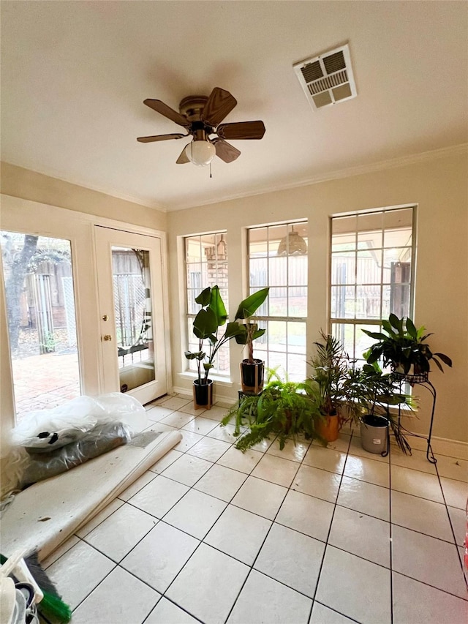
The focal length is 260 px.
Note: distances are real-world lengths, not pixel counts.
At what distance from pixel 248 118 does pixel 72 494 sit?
2797 mm

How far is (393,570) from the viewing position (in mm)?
1332

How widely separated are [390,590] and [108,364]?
2.79 metres

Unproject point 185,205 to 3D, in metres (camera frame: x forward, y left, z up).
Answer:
(3.40, 0.63, 1.39)

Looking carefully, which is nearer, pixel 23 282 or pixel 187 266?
pixel 23 282

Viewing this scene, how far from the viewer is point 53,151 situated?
2.04 metres

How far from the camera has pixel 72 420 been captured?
7.35 ft

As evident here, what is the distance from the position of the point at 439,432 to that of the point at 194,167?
10.8 ft

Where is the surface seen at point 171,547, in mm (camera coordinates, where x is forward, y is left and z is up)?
(1475, 353, -1331)

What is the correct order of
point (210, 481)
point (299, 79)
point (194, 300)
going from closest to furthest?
1. point (299, 79)
2. point (210, 481)
3. point (194, 300)

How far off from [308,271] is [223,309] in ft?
3.47

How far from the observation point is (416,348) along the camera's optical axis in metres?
2.06

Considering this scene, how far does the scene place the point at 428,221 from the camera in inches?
88.9

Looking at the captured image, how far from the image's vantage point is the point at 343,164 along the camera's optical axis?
2.40 meters

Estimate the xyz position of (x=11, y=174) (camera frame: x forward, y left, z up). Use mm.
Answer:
(2115, 1806, 1115)

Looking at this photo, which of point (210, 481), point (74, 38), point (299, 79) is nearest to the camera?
point (74, 38)

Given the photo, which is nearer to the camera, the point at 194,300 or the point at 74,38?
the point at 74,38

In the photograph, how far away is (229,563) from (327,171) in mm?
3085

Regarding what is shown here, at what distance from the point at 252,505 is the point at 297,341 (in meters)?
1.69

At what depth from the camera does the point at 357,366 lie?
108 inches

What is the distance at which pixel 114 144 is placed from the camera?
1969 mm

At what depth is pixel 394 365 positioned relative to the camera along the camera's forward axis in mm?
2135

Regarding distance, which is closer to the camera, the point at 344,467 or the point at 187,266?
the point at 344,467
